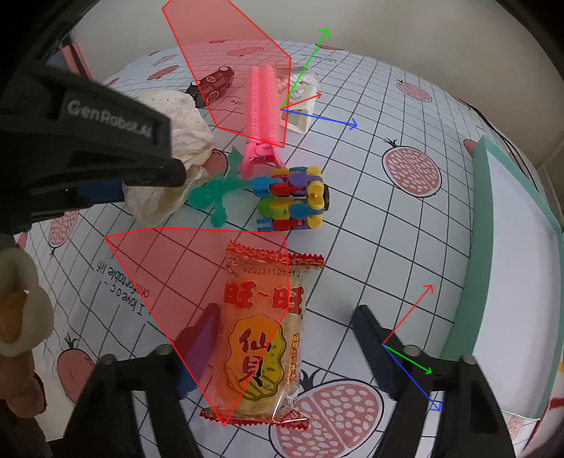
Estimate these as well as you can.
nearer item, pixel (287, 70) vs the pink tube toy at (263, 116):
pink tube toy at (263, 116)
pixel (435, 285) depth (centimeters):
12.8
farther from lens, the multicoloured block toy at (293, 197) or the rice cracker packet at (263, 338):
multicoloured block toy
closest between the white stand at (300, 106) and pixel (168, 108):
pixel (168, 108)
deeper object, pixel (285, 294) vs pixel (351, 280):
pixel (351, 280)
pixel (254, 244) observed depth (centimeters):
14.0
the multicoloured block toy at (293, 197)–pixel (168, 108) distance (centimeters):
11.0
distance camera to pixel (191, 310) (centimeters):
12.4
